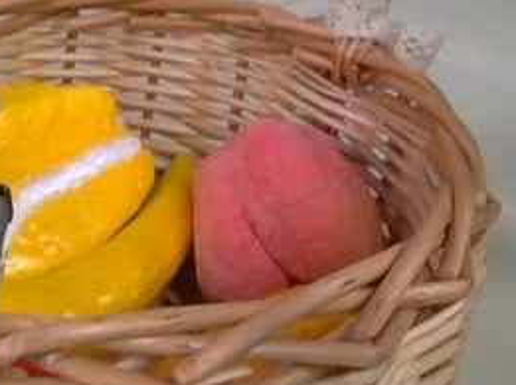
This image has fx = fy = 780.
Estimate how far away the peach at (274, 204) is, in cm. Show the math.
True size ≈ 5.5 cm
Endpoints: (194, 229), (362, 177)
Size in pixels = √((362 − 194)² + (229 − 177)²) = 176 px
Distance from the camera = focal length × true size ÷ size in pixels = 780 × 5.5 ÷ 176 = 24.4 cm
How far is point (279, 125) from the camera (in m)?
0.251
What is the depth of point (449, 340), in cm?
16.9
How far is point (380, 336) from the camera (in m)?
0.148
